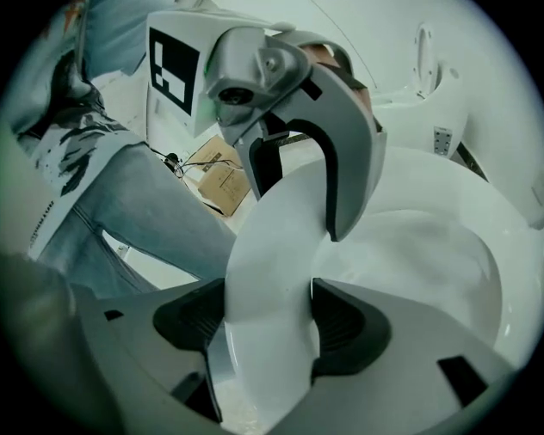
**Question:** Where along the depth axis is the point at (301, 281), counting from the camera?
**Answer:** Depth: 7.9 cm.

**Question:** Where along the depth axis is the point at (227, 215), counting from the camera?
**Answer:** Depth: 133.1 cm.

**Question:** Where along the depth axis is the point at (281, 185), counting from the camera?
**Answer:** Depth: 9.6 cm.

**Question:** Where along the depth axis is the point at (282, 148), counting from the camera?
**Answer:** Depth: 184.0 cm.

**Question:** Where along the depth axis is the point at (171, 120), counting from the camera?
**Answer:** Depth: 249.6 cm.

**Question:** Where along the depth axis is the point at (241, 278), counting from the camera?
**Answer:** Depth: 7.3 cm.

